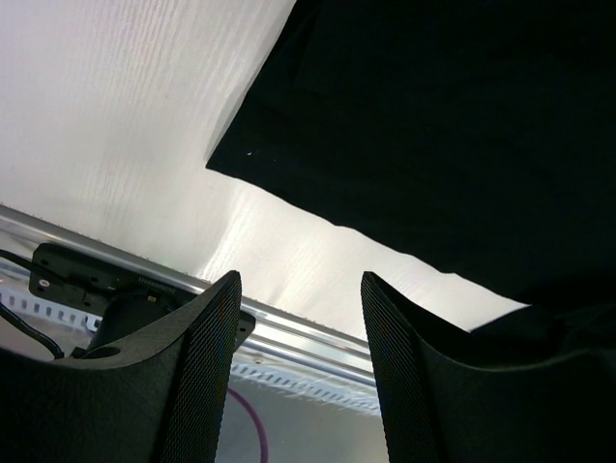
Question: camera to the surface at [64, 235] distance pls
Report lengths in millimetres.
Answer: 307 millimetres.

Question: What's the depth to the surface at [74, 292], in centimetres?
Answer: Roughly 34.6 centimetres from the viewpoint.

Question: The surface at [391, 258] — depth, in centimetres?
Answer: Approximately 31.4 centimetres.

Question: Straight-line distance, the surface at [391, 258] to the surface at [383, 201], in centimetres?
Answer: Just about 6.2 centimetres.

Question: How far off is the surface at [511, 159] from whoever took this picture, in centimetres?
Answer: Roughly 24.6 centimetres.

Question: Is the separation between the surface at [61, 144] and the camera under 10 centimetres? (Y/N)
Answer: N

